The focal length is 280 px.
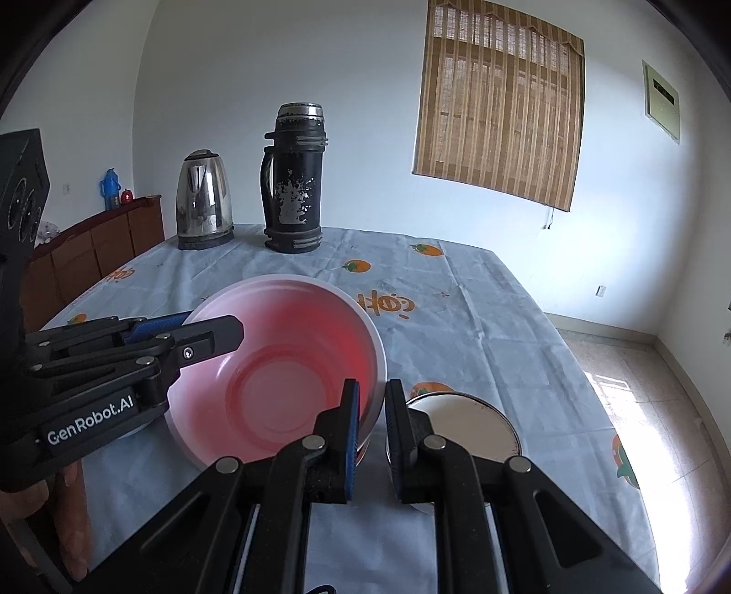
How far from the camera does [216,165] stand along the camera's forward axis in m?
0.539

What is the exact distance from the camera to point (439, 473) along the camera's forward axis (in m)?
0.069

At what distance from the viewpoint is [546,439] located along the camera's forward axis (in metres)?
0.230

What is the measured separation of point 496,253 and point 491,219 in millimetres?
247

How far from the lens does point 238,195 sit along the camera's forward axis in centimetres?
180.2

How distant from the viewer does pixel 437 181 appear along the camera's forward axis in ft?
5.331

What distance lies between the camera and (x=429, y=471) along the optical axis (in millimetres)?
71

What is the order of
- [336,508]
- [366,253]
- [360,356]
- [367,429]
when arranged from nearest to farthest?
1. [367,429]
2. [360,356]
3. [336,508]
4. [366,253]

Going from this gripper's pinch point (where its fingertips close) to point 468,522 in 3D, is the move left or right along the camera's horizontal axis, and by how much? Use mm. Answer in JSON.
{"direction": "right", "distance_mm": 21}

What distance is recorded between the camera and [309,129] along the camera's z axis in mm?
461

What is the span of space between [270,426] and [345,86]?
1913 millimetres

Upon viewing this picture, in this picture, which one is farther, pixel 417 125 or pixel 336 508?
pixel 417 125

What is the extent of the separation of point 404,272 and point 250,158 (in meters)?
1.756

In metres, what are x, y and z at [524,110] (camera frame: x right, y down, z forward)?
(1.024, -1.340, 1.263)

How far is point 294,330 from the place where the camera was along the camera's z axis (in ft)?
0.559

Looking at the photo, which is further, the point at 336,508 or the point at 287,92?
the point at 287,92

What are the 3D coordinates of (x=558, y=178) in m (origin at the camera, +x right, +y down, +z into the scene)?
(1.315, -0.943, 1.442)

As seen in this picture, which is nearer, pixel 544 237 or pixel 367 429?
pixel 367 429

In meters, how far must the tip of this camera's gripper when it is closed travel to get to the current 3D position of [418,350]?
0.223

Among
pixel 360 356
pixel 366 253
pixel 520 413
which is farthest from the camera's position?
pixel 366 253

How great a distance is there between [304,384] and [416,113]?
1.807 meters

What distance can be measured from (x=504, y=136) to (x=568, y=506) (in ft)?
6.544

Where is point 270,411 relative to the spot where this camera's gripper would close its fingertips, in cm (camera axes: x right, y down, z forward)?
(-6.1, 2.3, 3.0)

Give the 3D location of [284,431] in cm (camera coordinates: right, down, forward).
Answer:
(-5.0, 7.0, 15.2)

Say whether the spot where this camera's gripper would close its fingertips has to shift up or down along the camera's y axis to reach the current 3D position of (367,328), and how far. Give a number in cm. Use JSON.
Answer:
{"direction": "up", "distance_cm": 3.0}

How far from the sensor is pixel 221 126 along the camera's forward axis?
1508 mm

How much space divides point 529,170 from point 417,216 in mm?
868
